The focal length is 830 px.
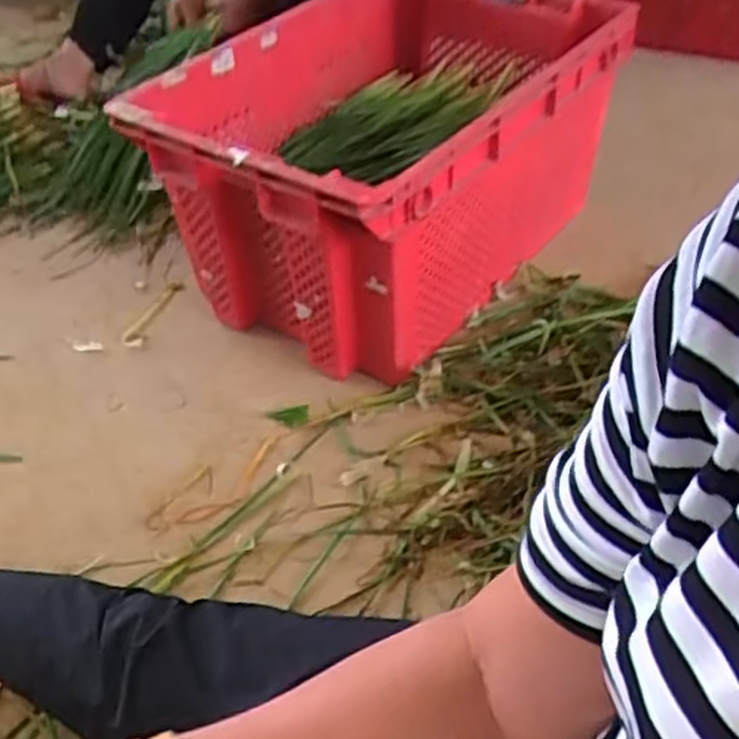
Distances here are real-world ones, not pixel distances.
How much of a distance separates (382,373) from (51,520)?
1.436 feet

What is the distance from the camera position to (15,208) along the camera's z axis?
137.0cm

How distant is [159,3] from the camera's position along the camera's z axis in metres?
1.690

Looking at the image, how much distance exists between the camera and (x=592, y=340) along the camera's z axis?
106.0 cm

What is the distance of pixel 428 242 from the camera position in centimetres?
96.6

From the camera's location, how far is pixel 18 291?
1.243 metres

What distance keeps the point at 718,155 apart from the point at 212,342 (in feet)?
3.832

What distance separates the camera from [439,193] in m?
0.934

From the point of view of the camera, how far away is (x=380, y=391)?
107.4 centimetres

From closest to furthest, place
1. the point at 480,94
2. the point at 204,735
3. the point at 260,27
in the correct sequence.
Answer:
the point at 204,735, the point at 260,27, the point at 480,94

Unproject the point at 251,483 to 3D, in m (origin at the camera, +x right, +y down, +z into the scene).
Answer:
(-0.138, 0.133, 0.960)

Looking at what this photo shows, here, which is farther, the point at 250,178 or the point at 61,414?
the point at 61,414

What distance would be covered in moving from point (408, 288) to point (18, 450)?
0.523 metres

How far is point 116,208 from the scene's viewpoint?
1359mm

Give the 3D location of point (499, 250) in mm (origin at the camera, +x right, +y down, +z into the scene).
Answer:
(179, -164, 1156)

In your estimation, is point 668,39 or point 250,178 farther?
point 668,39

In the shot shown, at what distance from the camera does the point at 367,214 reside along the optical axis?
0.847 meters

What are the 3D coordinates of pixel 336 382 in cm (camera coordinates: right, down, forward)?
(-4.4, 1.7, 108.4)

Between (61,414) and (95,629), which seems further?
(61,414)

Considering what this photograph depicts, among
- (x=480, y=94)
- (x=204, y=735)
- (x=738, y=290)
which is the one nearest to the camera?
(x=738, y=290)

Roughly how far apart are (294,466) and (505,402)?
0.267 m

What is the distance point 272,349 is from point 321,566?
1.225ft

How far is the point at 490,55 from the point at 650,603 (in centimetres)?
115.2
